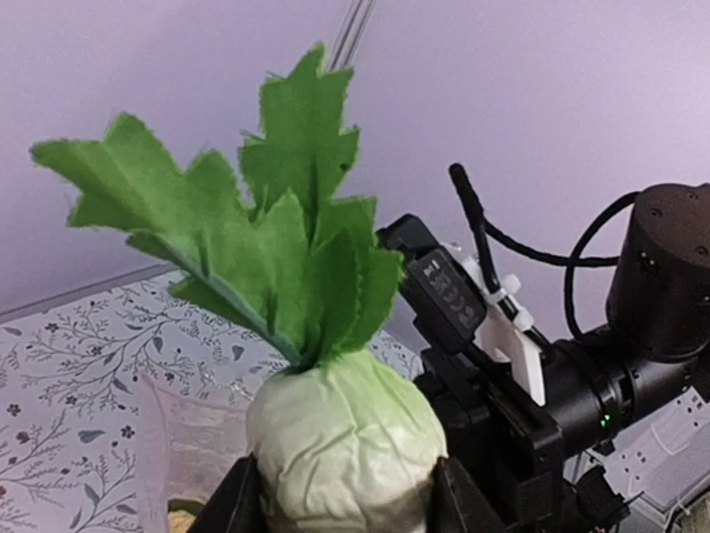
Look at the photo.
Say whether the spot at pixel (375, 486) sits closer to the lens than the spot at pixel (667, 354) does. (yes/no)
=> Yes
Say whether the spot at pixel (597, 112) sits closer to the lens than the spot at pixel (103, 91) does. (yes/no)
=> No
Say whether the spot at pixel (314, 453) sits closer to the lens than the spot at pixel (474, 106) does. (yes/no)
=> Yes
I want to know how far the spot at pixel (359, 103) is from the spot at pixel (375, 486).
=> 82.9 cm
